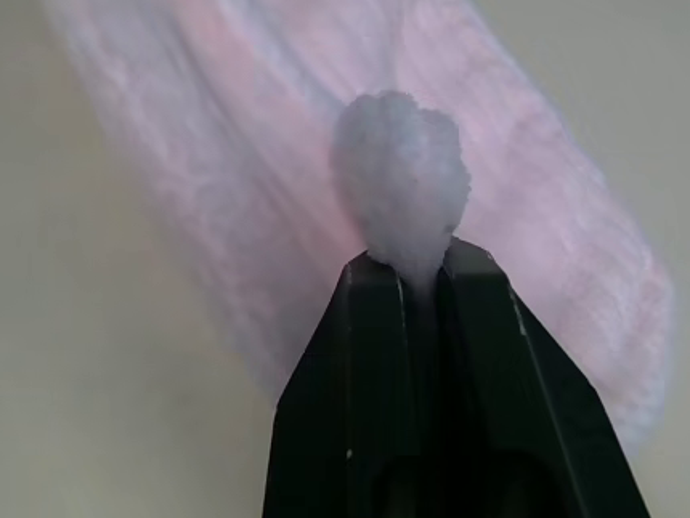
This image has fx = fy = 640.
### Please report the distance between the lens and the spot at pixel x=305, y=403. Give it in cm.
6.5 centimeters

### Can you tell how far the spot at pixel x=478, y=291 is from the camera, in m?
0.072 meters

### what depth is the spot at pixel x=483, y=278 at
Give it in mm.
73 millimeters

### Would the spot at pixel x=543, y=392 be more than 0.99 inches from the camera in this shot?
yep

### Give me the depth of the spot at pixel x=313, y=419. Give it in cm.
6.4 centimeters

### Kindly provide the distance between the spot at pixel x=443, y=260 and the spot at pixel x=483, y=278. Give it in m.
0.006 meters

